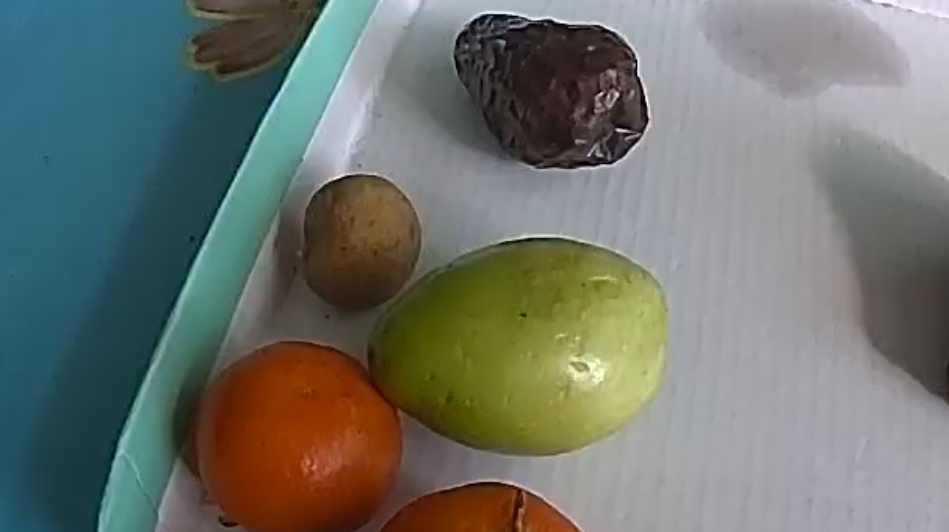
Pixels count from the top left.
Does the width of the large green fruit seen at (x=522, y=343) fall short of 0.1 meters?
yes
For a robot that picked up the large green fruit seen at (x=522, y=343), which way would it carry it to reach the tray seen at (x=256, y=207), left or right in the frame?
left
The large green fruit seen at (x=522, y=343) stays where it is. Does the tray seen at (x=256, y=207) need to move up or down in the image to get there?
down
